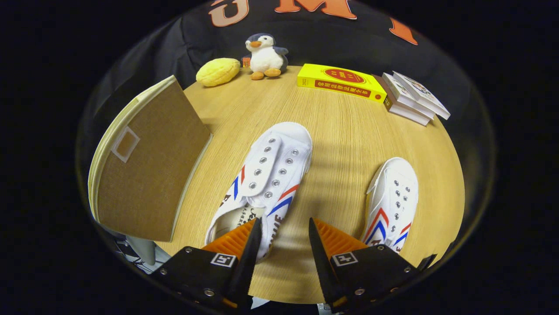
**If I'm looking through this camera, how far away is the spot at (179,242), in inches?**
About 6.3 inches

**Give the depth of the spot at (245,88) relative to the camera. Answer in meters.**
About 0.389 meters

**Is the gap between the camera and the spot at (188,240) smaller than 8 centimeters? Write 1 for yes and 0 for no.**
0

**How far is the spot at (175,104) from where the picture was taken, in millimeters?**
About 156 millimeters

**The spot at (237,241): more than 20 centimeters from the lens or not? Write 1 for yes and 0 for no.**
0

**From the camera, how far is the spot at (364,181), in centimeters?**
About 20.1 centimeters

